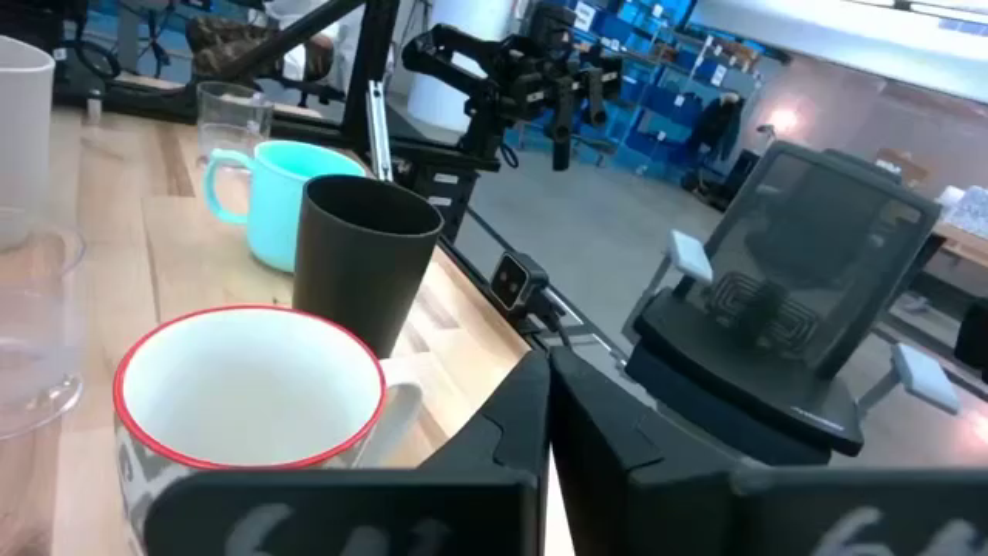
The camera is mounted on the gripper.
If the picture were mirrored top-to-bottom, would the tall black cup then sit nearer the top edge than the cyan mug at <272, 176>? yes
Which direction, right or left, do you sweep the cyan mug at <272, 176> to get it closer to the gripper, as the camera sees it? right
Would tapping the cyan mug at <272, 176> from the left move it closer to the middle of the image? yes
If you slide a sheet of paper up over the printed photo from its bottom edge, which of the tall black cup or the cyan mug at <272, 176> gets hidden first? the tall black cup
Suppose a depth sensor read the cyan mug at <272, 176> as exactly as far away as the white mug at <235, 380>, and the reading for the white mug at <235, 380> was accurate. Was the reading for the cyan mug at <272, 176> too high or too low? too low
